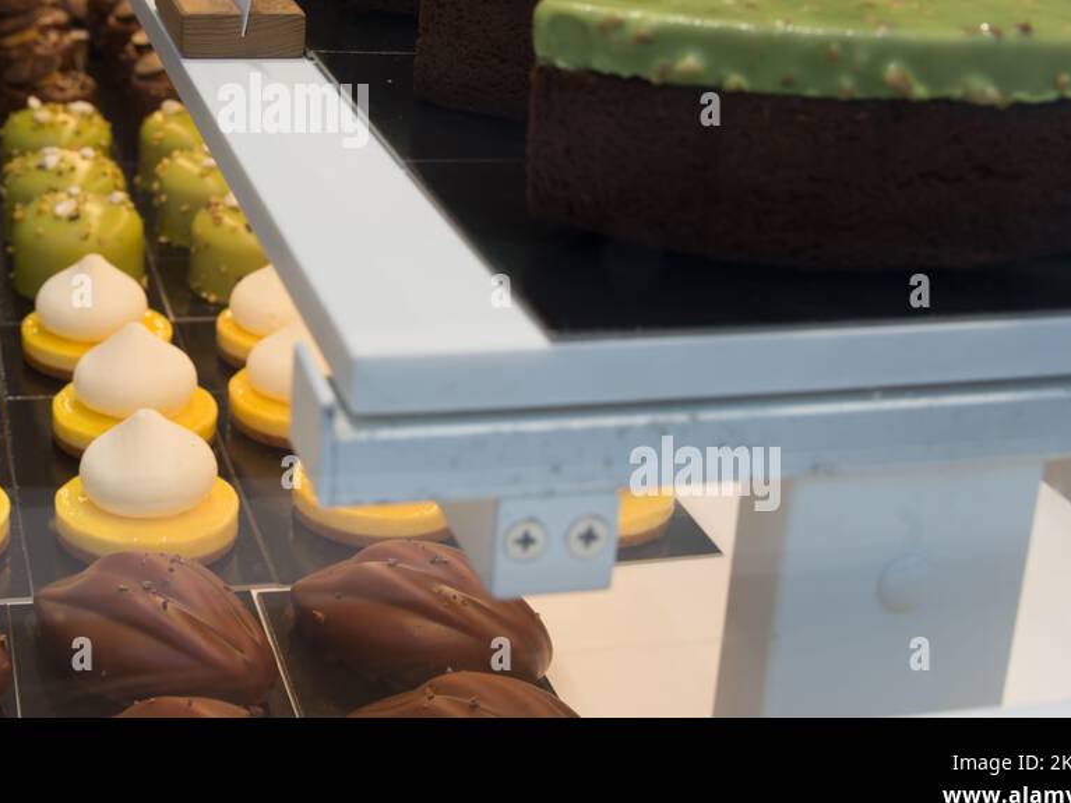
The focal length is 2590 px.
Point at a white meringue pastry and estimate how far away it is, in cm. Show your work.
Location: (147, 468)
Opposite edges: (80, 469), (215, 467)
Apparent size = sqrt((215 - 80)^2 + (469 - 467)^2) = 135 px
True size: about 5.5 cm
Distance from the camera = focal length * true size / apparent size = 2590 * 5.5 / 135 = 105.5 cm
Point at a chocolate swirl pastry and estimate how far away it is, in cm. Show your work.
Location: (418, 615)
Opposite edges: (293, 594), (549, 640)
Apparent size = sqrt((549 - 293)^2 + (640 - 594)^2) = 260 px
True size: about 9.6 cm
Distance from the camera = focal length * true size / apparent size = 2590 * 9.6 / 260 = 95.6 cm
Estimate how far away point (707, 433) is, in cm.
61.9
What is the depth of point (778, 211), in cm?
65.4
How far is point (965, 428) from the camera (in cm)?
62.8
